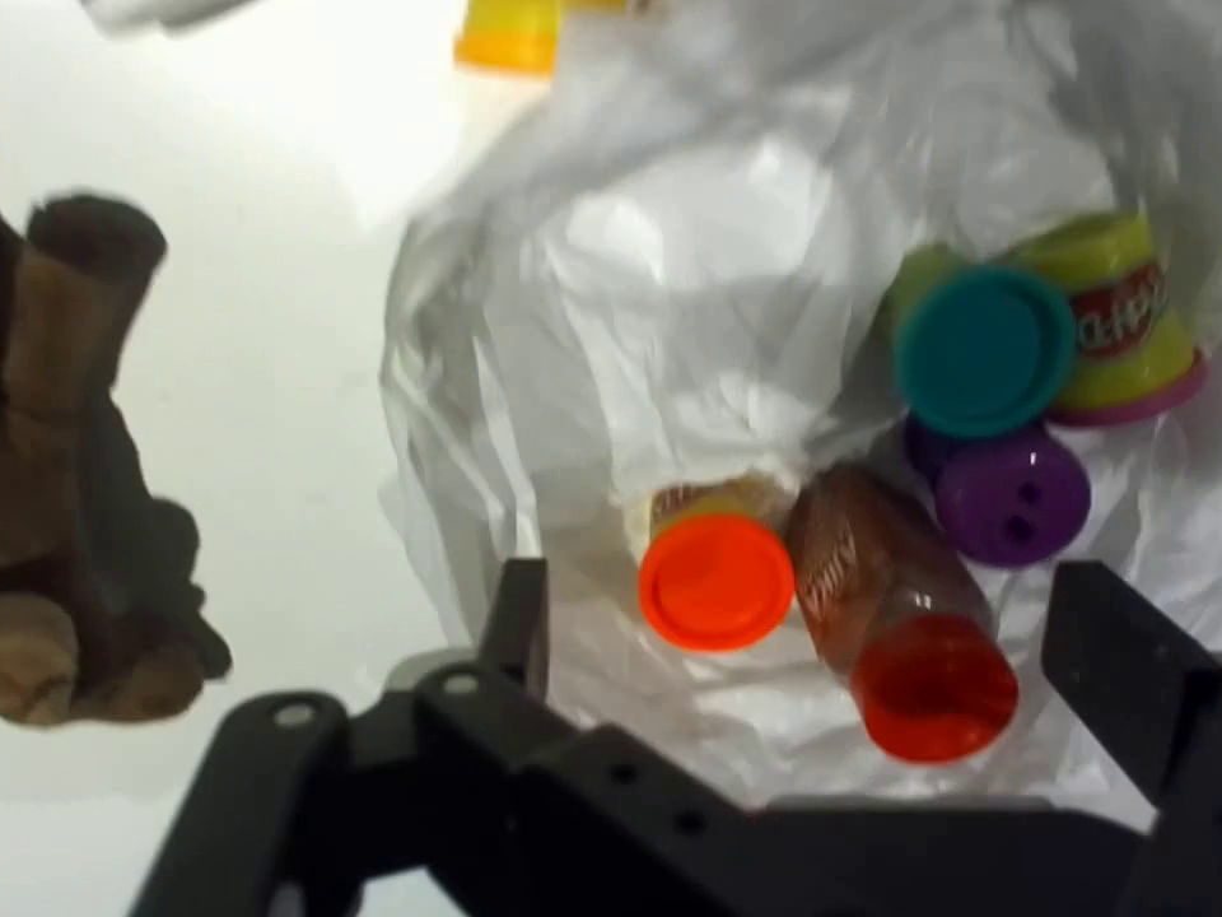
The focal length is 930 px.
the orange lid at <714, 575> to the translucent whitish plastic bag at <765, 142> straight line (inches): 5.4
the orange lid at <714, 575> grasp width (inches): 2.0
distance camera to the translucent whitish plastic bag at <765, 142> (inches): 11.4
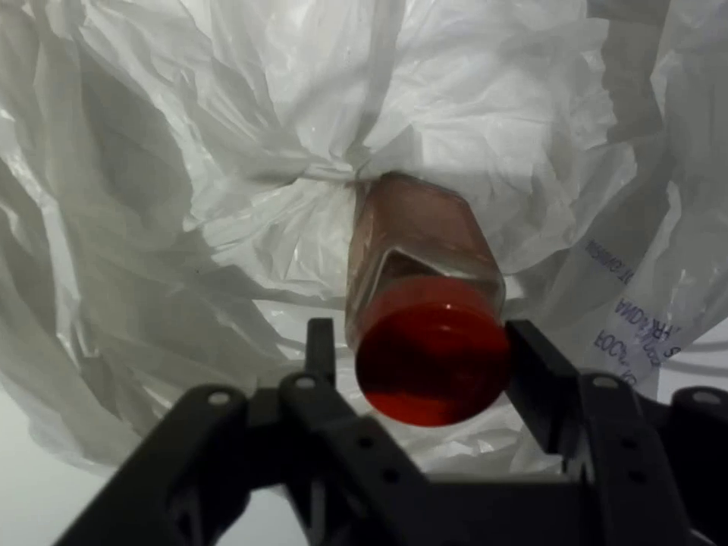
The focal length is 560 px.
the cap at <433, 342> grasp width (inches): 1.6
distance camera to the cap at <433, 342> (inches): 6.0
